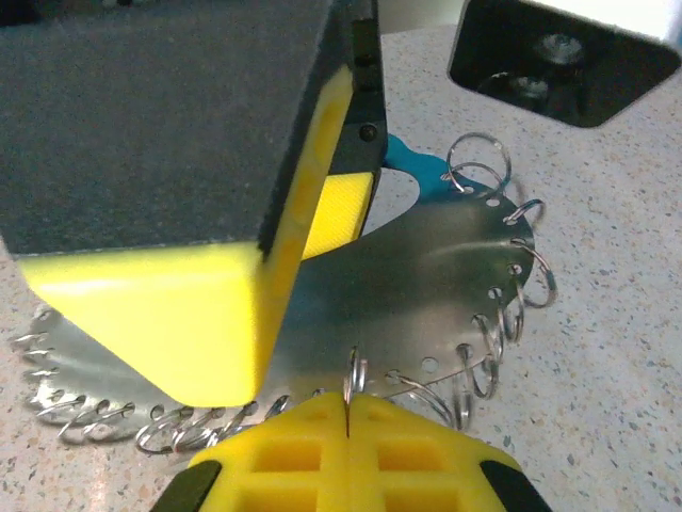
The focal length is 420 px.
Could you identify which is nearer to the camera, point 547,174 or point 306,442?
point 306,442

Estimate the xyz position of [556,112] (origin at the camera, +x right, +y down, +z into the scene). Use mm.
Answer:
(59, -40, 113)

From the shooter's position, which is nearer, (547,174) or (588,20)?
(588,20)

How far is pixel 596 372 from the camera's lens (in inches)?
7.79

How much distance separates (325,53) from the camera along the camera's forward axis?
0.05 metres

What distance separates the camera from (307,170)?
61 mm

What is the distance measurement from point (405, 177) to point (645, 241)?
0.492 feet

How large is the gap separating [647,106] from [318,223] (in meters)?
0.34

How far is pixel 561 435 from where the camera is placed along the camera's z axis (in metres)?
0.18

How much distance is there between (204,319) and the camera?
0.185 ft

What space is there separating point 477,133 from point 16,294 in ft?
1.01

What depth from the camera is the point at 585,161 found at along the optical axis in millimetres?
292

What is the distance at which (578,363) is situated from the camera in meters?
0.20

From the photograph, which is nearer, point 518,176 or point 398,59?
point 518,176

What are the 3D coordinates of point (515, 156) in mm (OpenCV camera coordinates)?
(123, -74, 295)

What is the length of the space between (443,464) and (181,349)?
0.04 m

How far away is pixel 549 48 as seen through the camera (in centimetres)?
9.1

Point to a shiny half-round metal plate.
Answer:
(426, 267)
